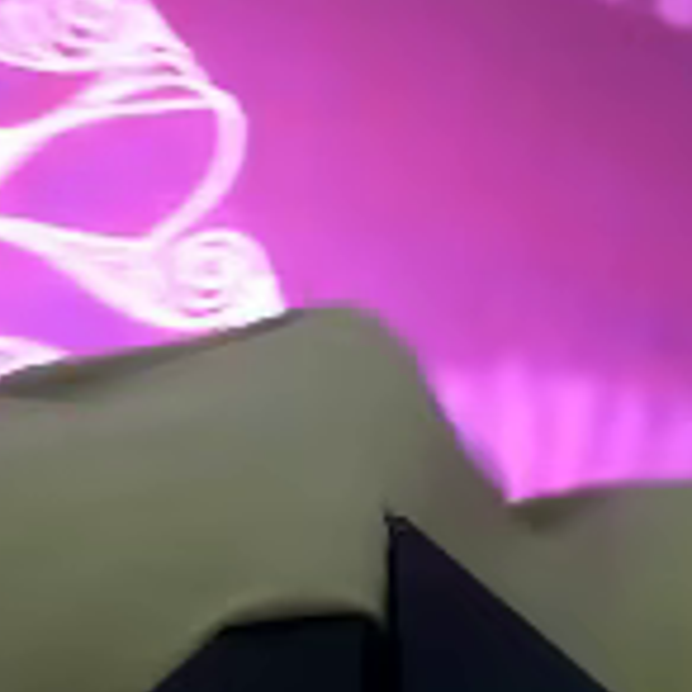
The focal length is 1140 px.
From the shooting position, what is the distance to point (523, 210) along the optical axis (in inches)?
13.74

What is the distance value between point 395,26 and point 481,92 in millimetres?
34

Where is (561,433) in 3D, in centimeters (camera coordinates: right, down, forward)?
(6.4, 2.6, 33.8)

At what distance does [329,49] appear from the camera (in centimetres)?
35.1

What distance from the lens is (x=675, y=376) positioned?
1.130ft

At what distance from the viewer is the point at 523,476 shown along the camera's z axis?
33.5 cm

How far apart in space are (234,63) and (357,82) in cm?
3.8

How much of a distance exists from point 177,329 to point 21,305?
0.04 meters

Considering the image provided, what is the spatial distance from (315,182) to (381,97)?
1.37 inches

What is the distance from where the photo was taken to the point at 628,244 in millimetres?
351

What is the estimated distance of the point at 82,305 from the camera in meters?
0.33

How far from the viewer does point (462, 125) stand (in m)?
0.35

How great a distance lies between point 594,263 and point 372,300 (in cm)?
7.0

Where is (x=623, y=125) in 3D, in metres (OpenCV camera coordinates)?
(0.087, -0.069, 0.358)

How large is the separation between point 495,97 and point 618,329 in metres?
0.08

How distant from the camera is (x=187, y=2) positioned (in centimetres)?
34.7

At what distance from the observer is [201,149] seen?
0.34 metres

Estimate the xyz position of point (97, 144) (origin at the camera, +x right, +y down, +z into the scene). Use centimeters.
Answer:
(-7.3, -5.9, 33.6)
